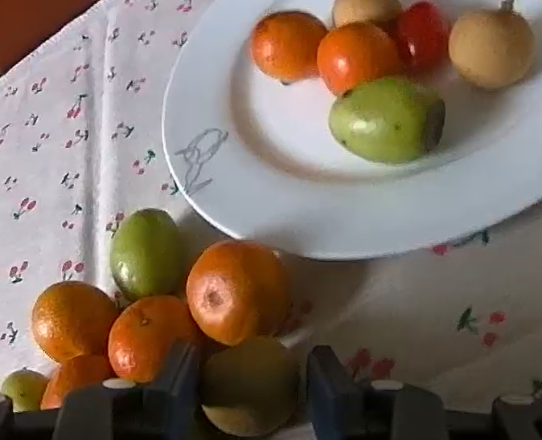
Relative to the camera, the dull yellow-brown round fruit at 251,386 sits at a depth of 153 millimetres.
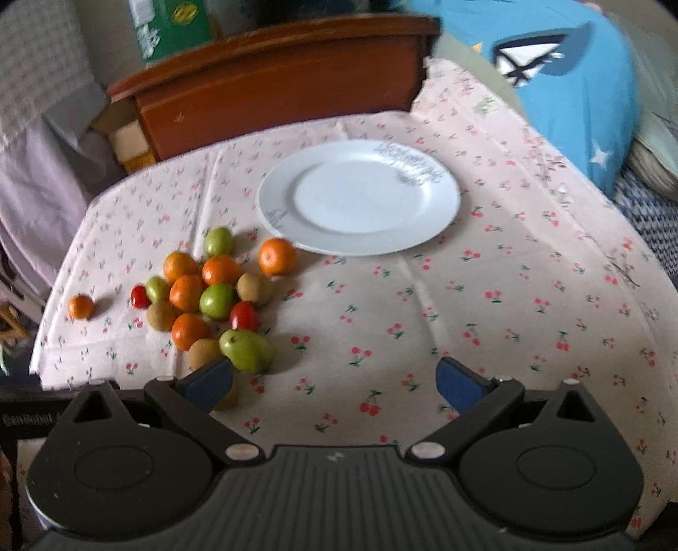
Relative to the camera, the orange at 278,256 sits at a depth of 254 millimetres.
